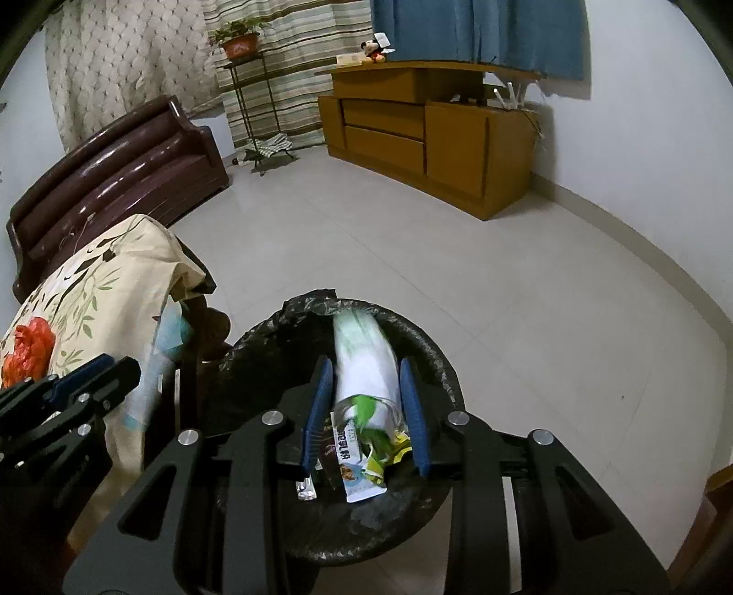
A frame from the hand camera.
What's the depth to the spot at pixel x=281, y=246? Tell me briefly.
It's 122.6 centimeters away.
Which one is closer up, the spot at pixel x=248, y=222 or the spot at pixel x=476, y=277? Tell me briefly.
Pretty sure it's the spot at pixel x=476, y=277.
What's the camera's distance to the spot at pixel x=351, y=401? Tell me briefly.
10.0 centimeters, roughly.
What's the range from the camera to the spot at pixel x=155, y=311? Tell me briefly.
19.8 centimeters.
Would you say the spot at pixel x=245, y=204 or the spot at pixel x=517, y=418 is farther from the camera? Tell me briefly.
The spot at pixel x=245, y=204 is the farther one.
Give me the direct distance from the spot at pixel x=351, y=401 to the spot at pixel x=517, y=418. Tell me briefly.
Just about 69.1 centimeters.
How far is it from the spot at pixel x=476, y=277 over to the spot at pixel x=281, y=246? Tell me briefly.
About 83.7 centimeters, straight-line.
